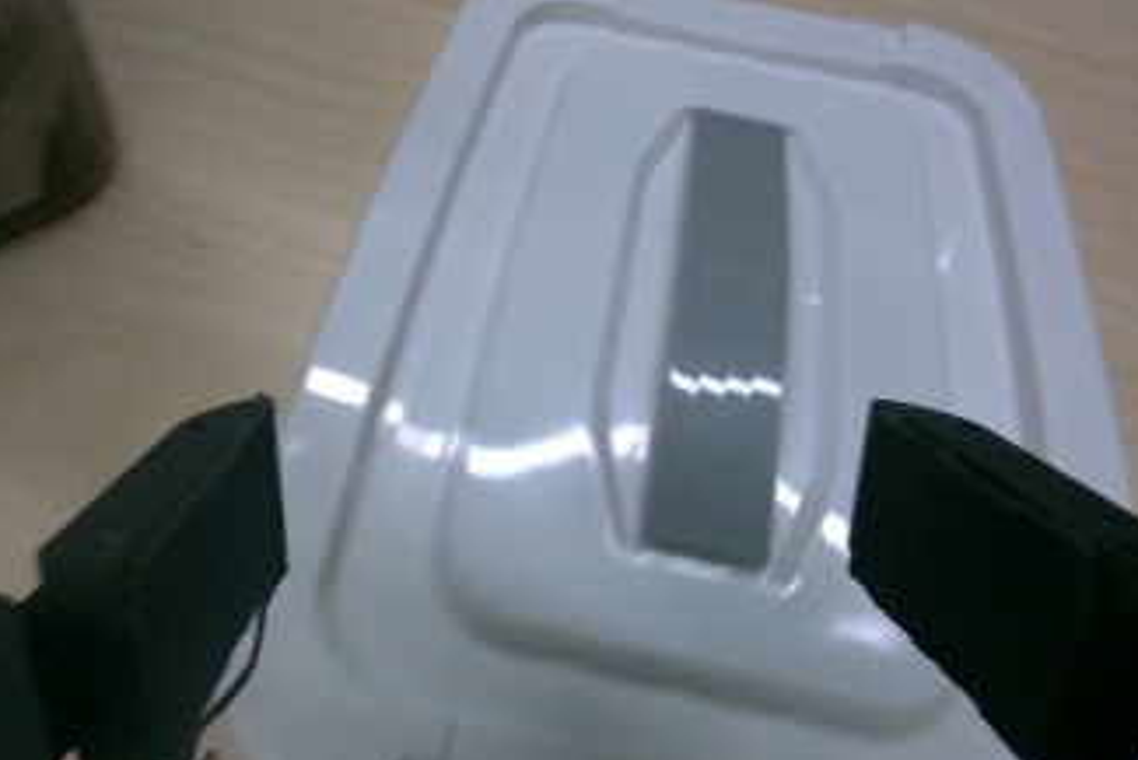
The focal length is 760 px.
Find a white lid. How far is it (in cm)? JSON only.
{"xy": [579, 628], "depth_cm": 14.0}
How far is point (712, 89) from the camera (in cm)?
22.6
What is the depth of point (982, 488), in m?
0.07
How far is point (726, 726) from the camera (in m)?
0.14
